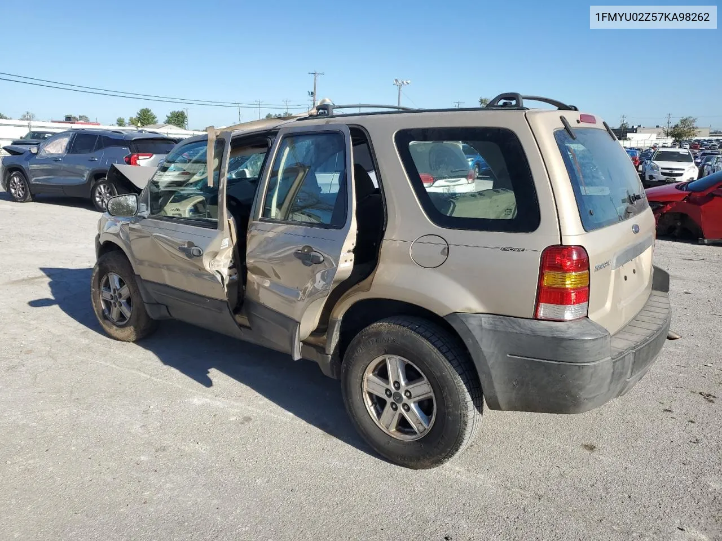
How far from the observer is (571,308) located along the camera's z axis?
2.63 metres

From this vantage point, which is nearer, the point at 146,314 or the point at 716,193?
the point at 146,314

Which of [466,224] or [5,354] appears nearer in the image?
[466,224]

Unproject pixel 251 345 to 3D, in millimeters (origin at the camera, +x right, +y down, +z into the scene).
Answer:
(-949, 650, 4945)

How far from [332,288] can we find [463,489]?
1279 millimetres

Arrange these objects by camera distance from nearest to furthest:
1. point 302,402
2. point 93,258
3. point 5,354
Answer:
point 302,402 → point 5,354 → point 93,258

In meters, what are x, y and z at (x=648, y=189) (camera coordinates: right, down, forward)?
(5.31, -1.50, 10.48)

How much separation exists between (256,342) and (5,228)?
29.0ft

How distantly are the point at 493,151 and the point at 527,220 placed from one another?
407 millimetres

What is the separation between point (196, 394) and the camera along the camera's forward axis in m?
4.02

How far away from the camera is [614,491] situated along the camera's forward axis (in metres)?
2.89

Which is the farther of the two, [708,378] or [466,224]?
[708,378]

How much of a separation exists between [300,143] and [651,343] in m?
2.34

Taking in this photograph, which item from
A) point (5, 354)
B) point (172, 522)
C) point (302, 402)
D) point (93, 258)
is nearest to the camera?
point (172, 522)

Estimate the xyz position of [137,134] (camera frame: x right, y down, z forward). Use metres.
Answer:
(-5.14, -3.12, 13.07)

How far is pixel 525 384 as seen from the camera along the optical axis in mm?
2721

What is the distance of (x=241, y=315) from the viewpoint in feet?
13.2

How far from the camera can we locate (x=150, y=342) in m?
4.99

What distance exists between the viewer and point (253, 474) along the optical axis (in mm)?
3059

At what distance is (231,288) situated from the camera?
3.91m

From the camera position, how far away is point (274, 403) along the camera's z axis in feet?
12.7

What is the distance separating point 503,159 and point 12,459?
3.11 meters

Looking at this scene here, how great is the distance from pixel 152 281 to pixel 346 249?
2042 mm
